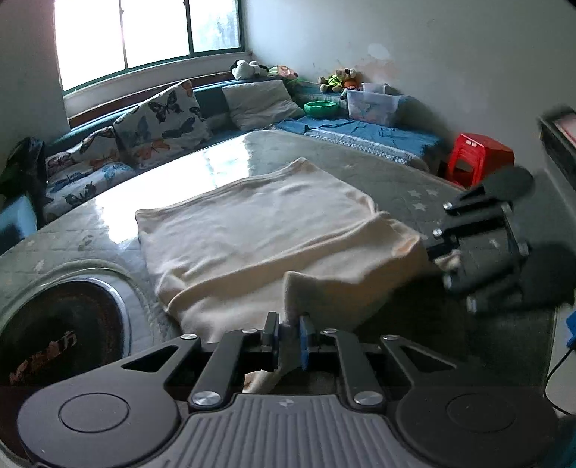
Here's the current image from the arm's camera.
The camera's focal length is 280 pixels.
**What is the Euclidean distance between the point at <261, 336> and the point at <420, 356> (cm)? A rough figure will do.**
roughly 6cm

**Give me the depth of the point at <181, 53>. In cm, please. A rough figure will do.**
roughly 221cm

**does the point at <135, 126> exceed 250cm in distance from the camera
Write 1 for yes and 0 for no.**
0

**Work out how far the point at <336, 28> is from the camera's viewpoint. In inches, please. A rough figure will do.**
roughly 73in

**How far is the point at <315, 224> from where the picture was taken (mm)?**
roughly 320mm

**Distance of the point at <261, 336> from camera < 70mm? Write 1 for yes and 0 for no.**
0

